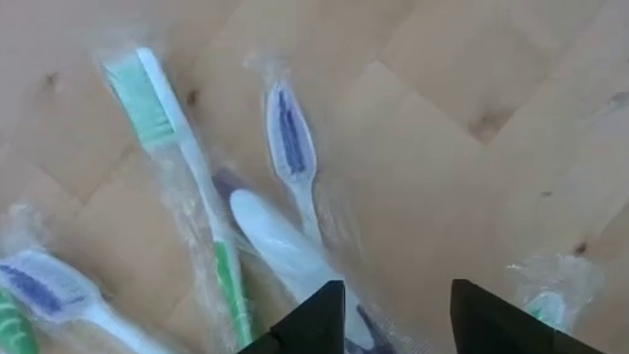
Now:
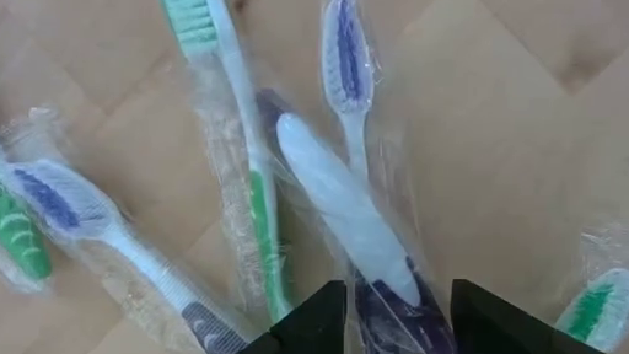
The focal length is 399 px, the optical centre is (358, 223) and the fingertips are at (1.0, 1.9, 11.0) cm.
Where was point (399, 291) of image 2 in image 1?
[353, 337]
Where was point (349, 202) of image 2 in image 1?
[304, 262]
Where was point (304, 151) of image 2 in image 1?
[255, 225]
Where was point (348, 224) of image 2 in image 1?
[303, 281]
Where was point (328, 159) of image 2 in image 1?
[282, 226]
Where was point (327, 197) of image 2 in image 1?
[283, 260]
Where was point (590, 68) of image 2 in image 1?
[496, 121]
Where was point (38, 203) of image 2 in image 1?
[23, 293]
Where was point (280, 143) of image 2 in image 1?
[236, 217]
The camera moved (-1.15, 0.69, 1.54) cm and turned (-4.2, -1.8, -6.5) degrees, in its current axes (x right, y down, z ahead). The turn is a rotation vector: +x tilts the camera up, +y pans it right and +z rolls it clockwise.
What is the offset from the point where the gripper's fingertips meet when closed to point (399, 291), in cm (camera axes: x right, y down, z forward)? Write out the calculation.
Match in image 1: (353, 337)
Lens distortion: small
With the camera's turn undone = (353, 337) rotated by (4.2, 1.8, 6.5) degrees = (354, 305)
Shift in x = 354 - 399 = -45 px
Pixels from centre = 354 - 358 = -4 px
Depth = (focal length * move right - pixels from centre * move ahead) / shift = (399 * (-1.15) - (-4) * 1.54) / (-45) = (-458.85 - (-6.16)) / (-45) = -452.69 / (-45) = 10.1 cm
Right of the camera = (x - centre x) * depth / focal length = (399 - 358) * 10.1 / 399 = 1.0 cm
Down from the camera = (y - centre y) * depth / focal length = (291 - 223) * 10.1 / 399 = 1.7 cm
Offset = (right, down, depth) - fingertips = (1.0, 1.7, 10.1) - (1.0, 1.9, 11.0) = (0.0, -0.2, -0.9) cm
Between the fingers? yes
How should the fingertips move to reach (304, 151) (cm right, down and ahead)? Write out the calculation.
Match in image 1: (255, 225)
Lens distortion: small
With the camera's turn undone = (255, 225) rotated by (4.2, 1.8, 6.5) degrees = (270, 185)
Shift in x = 270 - 304 = -34 px
Pixels from centre = 270 - 358 = -88 px
Depth = (focal length * move right - pixels from centre * move ahead) / shift = (399 * (-1.15) - (-88) * 1.54) / (-34) = (-458.85 - (-135.52)) / (-34) = -323.33 / (-34) = 9.5 cm
Right of the camera = (x - centre x) * depth / focal length = (304 - 358) * 9.5 / 399 = -1.3 cm
Down from the camera = (y - centre y) * depth / focal length = (151 - 223) * 9.5 / 399 = -1.7 cm
Offset = (right, down, depth) - fingertips = (-1.3, -1.7, 9.5) - (1.0, 1.9, 11.0) = (-2.3, -3.6, -1.5) cm
Between the fingers? no
